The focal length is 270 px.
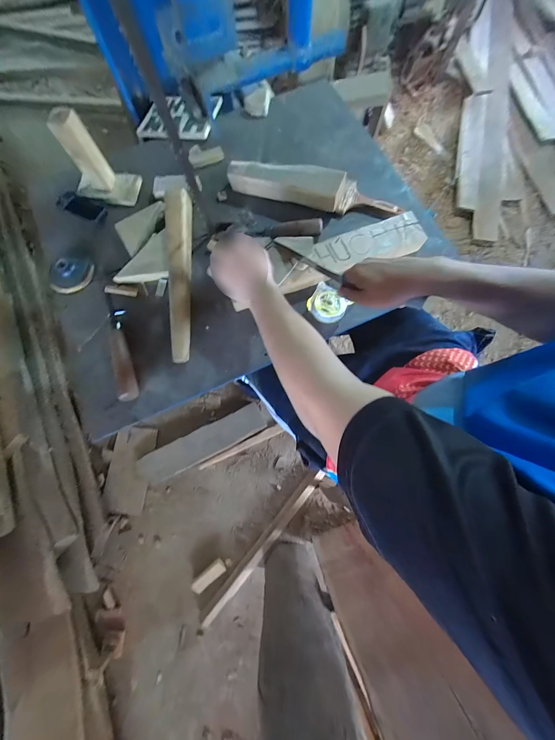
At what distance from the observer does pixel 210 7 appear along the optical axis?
652mm

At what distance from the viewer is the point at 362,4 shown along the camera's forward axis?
101.1 centimetres

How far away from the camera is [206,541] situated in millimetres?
1048

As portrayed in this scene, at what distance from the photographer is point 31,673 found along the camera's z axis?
2.927ft

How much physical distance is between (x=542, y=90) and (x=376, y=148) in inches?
76.00

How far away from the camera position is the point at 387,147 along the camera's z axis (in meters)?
1.578

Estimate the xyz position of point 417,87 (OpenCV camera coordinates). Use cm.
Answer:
(78.4, -158.4, 150.2)

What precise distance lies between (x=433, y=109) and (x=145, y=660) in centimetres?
298.8

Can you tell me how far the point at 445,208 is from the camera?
1437 millimetres

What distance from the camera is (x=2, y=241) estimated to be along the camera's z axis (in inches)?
50.84

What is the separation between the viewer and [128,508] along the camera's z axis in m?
1.087

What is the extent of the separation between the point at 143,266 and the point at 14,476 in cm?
97.8

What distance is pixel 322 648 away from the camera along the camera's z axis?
617 mm

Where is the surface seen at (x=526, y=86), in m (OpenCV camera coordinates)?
(1.426, -1.627, 1.535)

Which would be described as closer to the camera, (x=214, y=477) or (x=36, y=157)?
(x=214, y=477)

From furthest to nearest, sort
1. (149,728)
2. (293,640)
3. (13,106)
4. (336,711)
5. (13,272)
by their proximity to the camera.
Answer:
(13,106)
(13,272)
(149,728)
(293,640)
(336,711)

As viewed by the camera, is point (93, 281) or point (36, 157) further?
point (36, 157)

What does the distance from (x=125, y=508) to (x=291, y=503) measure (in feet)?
2.208

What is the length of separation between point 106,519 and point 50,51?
9.115ft

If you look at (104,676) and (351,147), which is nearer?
(351,147)

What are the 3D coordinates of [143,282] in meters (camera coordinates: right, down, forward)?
(-0.273, -0.179, 0.548)

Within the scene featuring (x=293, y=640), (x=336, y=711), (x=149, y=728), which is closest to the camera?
(x=336, y=711)

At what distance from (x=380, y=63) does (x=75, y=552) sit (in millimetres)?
2304
